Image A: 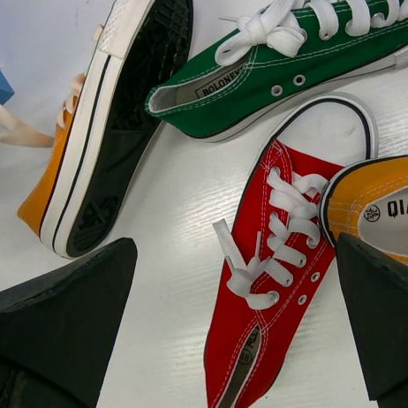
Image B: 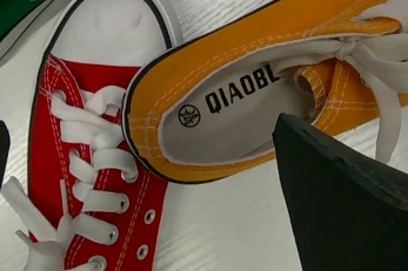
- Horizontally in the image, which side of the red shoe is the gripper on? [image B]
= right
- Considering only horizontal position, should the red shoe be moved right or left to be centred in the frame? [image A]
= left
